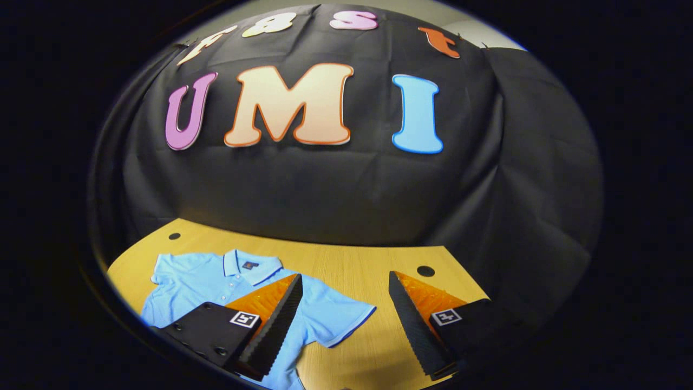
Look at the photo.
> What is the depth value of the shirt near (227, 287)? I need it in inches.
10.6 in from the camera.
> Are the camera and the spot at pixel (410, 205) separated by more than 31 in? Yes or no?
no
> Are the camera and the spot at pixel (412, 252) separated by more than 7.8 in? Yes or no?
yes
> So how far is the shirt near (227, 287) from the spot at pixel (373, 232)? I need it in inches.
17.5 in or so.
> What's the camera depth reading for the spot at pixel (373, 232)? I need it in inches.
Depth: 20.4 in.
